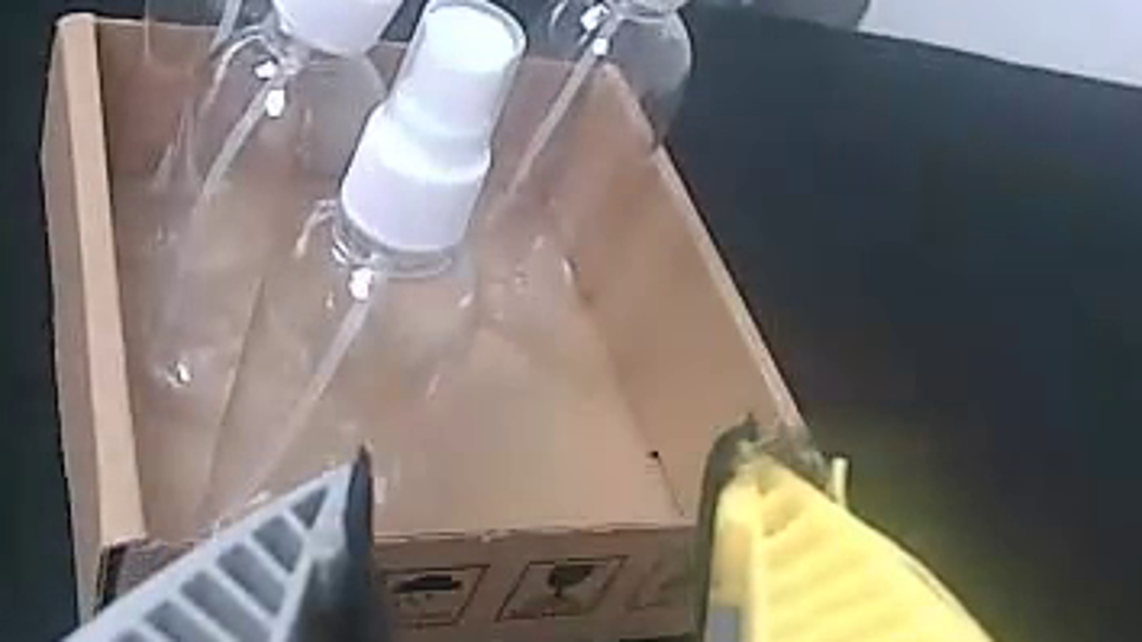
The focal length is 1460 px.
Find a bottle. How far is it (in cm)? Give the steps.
Pixel: (366, 311)
Opposite edges: (297, 242), (470, 328)
Size in the image = sqrt((470 - 297)^2 + (328 - 242)^2) = 193 px
Physical size ≈ 3.7 cm
Distance = focal length * physical size / size in the image = 1460 * 3.7 / 193 = 28.0 cm
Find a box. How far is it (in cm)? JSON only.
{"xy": [550, 543], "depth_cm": 29.5}
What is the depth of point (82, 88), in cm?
35.1
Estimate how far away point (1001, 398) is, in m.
0.447
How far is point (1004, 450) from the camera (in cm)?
43.1
